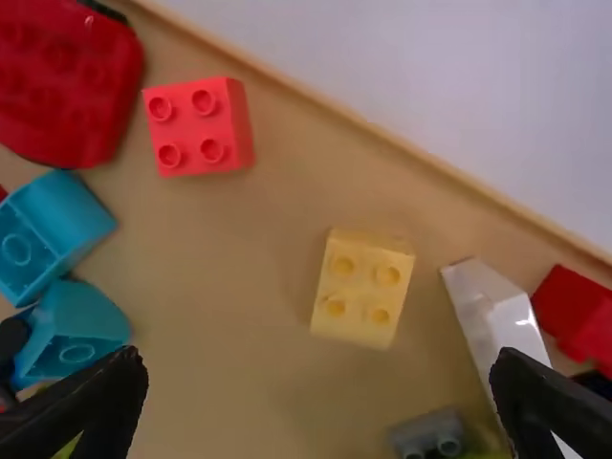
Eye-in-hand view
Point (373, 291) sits 13.8 cm from the camera.
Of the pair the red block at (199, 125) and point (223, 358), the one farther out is point (223, 358).
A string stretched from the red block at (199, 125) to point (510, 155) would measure 11.4 cm.
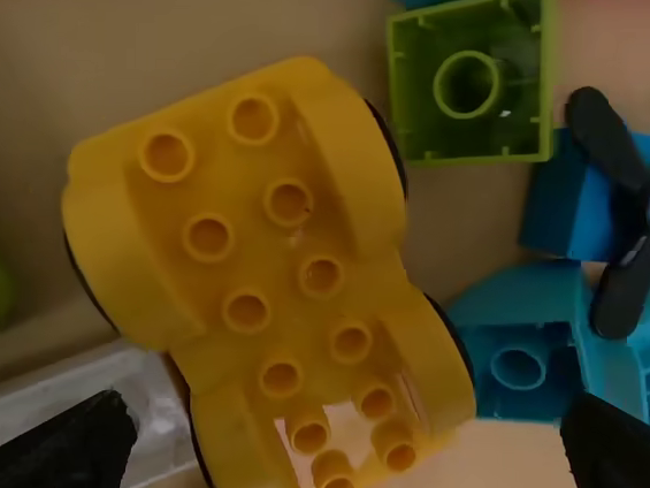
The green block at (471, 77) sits 9.6 cm from the camera.
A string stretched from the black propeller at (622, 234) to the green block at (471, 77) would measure 5.5 cm.
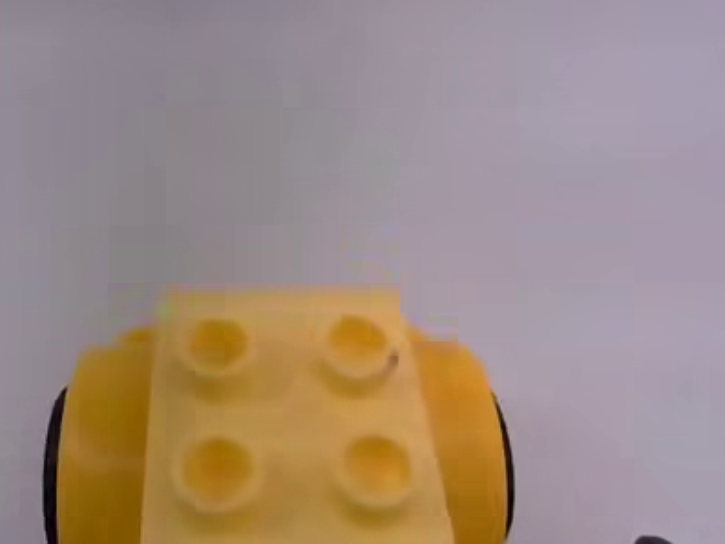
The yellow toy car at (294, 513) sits 7.0 cm from the camera.
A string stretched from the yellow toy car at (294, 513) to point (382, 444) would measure 1.3 cm.
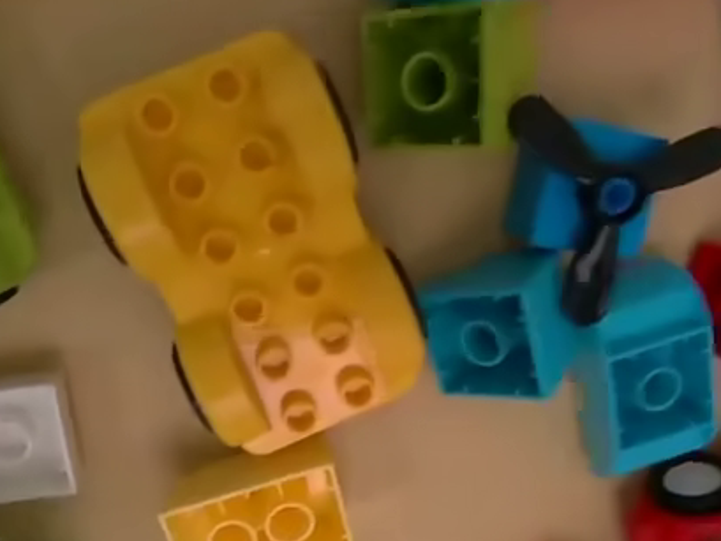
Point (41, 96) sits 17.1 cm from the camera.
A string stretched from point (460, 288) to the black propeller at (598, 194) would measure 4.1 cm.
